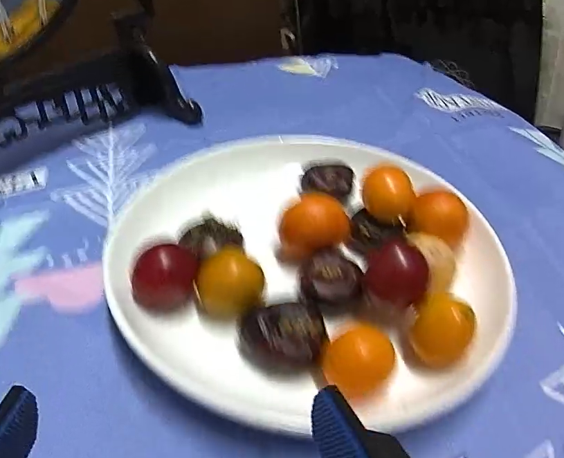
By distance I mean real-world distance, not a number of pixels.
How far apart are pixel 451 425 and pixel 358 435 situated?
140 mm

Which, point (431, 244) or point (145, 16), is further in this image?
point (145, 16)

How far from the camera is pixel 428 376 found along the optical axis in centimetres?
21.0

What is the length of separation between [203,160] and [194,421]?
0.665ft

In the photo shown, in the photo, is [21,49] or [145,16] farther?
[145,16]

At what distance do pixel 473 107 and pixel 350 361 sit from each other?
0.460 meters

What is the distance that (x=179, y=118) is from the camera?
1.554ft

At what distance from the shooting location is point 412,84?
569mm

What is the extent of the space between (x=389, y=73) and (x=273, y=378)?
536 millimetres

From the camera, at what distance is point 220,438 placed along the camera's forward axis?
0.611ft

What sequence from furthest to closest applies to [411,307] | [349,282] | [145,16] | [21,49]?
[145,16] > [21,49] > [349,282] > [411,307]

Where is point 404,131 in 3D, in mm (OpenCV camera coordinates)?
(138, -107, 448)

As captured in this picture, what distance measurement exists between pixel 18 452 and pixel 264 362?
0.479ft

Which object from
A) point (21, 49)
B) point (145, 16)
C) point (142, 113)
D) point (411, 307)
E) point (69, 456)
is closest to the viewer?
point (69, 456)

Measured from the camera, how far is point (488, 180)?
1.256ft

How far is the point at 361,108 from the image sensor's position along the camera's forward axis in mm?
496

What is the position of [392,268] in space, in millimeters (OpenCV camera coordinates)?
(58, 18, 214)

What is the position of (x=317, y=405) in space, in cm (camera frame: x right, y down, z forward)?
(1.2, 4.9, 11.3)

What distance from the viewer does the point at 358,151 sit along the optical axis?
0.350 metres

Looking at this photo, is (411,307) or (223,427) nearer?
(223,427)

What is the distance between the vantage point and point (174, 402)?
19.9 cm

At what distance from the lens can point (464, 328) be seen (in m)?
0.198

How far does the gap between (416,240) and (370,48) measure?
1.062 meters
